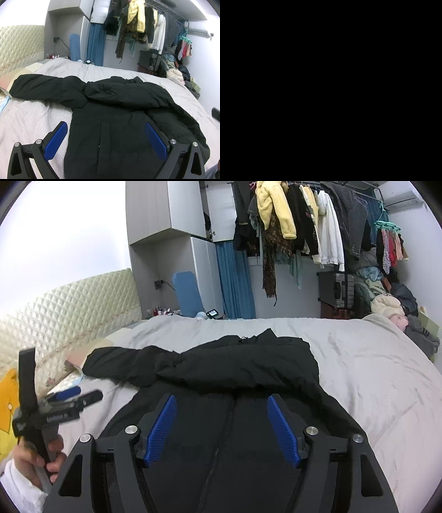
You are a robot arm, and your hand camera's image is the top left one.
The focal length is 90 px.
Are the camera and the large black padded jacket near (111,114) separated by more than 65 centimetres? Answer: No
Are the camera and the spot at pixel (119,60) separated by more than 110 centimetres? Answer: Yes
Are the camera and the grey bedspread near (33,118) separated by more than 40 centimetres? Answer: No
